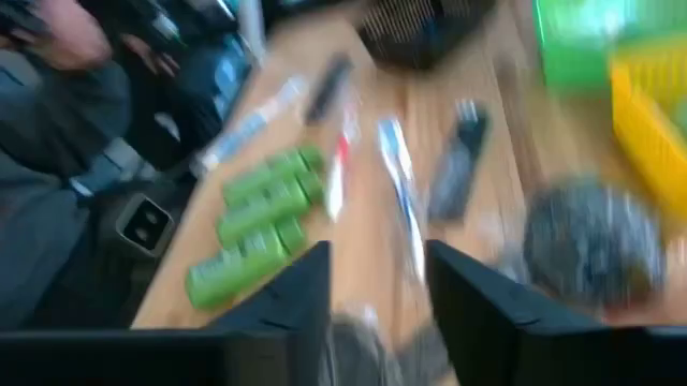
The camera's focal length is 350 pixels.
the point at (199,316) vs the point at (655,159) closest:
point at (655,159)
the point at (595,21) observed depth (mm):
218
the point at (144,324) depth estimate (mm):
282
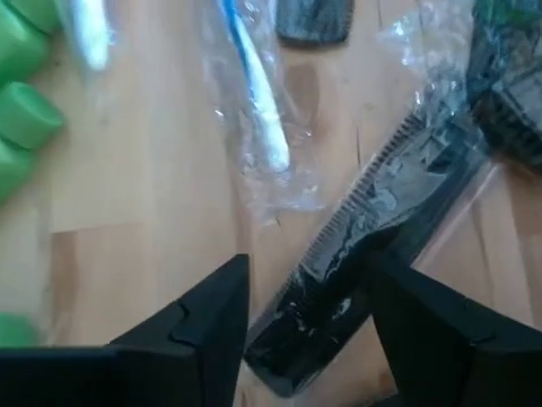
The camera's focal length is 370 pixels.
the point at (540,51) vs the point at (20,165) closest:
point at (540,51)
the point at (377,390) observed depth (mm):
114
the point at (188,201) depth estimate (mm):
138
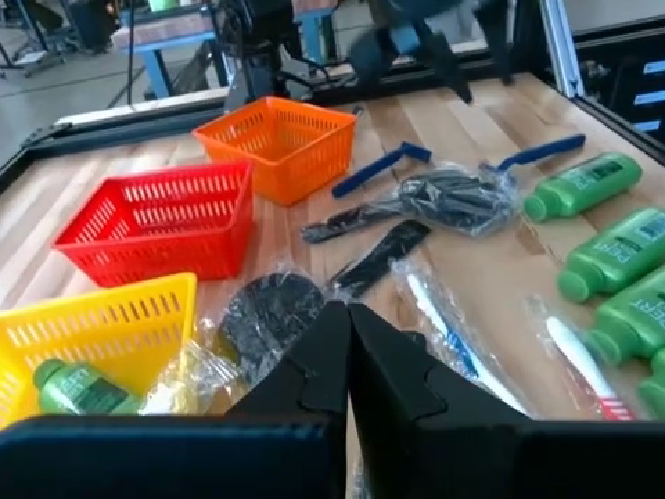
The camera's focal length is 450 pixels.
the point at (577,283) vs the point at (111,214) closest:
point at (577,283)
the point at (160,68) observed depth (mm):
1619
the point at (426,200) depth estimate (mm):
398
